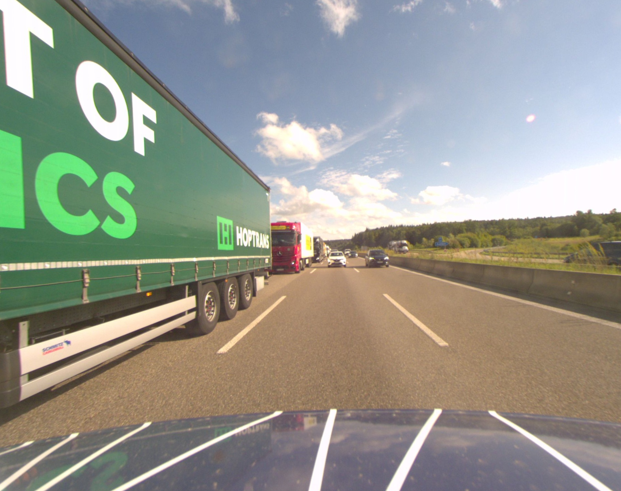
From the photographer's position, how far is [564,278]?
8.45 m

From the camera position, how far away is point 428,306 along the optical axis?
8.80 meters

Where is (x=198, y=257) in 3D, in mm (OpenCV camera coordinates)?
(-1949, 221, 5602)

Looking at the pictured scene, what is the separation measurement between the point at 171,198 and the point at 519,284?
11.4 m

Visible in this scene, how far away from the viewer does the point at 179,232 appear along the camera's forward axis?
4938 millimetres

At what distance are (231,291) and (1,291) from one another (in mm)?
5169

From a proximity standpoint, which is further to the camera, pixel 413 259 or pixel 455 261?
pixel 413 259

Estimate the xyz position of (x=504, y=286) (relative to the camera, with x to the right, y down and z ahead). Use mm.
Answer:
(7487, 1582, 11351)

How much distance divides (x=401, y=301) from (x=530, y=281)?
15.3ft

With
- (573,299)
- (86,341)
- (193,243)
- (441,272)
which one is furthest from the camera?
(441,272)

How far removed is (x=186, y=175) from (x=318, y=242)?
40110 mm

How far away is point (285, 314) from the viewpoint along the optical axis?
8.37 m

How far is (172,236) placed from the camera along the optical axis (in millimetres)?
4754

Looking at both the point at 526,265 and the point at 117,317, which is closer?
the point at 117,317

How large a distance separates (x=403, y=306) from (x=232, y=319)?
4.83 metres

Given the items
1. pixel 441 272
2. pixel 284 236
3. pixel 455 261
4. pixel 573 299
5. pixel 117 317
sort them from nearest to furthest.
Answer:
pixel 117 317
pixel 573 299
pixel 455 261
pixel 441 272
pixel 284 236

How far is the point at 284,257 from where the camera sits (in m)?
22.2

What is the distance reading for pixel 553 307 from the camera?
813 centimetres

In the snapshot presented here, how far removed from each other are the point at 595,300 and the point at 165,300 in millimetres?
9883

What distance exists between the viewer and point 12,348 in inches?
118

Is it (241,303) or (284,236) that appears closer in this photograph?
(241,303)

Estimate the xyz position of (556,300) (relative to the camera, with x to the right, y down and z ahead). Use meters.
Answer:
(7.17, 1.60, 8.46)

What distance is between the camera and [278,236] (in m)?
24.3
